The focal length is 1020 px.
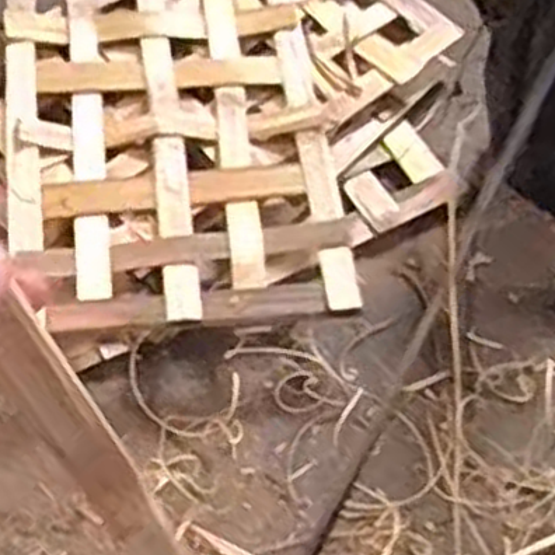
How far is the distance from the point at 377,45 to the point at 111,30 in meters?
0.21

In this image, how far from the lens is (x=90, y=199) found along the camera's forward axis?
2.319 feet

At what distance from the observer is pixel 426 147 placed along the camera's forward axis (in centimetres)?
78.8

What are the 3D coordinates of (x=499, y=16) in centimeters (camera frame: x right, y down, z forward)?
(14.4, -16.9, 67.4)

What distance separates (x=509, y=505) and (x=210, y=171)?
0.31 metres

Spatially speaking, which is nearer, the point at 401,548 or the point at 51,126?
the point at 401,548

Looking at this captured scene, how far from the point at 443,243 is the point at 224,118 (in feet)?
0.61

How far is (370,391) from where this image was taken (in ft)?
2.25

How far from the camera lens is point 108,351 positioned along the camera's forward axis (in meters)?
0.69

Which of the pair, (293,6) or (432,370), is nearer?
(432,370)

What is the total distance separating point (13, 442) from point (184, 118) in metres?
0.27

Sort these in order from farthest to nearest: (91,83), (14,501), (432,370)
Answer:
(91,83), (432,370), (14,501)

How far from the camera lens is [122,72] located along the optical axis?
0.78 meters

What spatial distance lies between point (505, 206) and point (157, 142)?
271mm

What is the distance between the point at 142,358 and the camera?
67.9 cm

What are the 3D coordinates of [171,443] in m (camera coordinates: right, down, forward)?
(-0.069, 0.109, 0.659)

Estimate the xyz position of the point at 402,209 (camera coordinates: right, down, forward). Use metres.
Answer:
(0.093, -0.050, 0.761)

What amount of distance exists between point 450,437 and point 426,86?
0.940 ft

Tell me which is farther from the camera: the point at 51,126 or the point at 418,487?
the point at 51,126

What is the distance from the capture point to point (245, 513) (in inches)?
25.13

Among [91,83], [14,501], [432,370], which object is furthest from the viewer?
[91,83]

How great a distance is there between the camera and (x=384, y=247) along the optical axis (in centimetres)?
75.2

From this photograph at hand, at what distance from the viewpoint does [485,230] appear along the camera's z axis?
779 mm
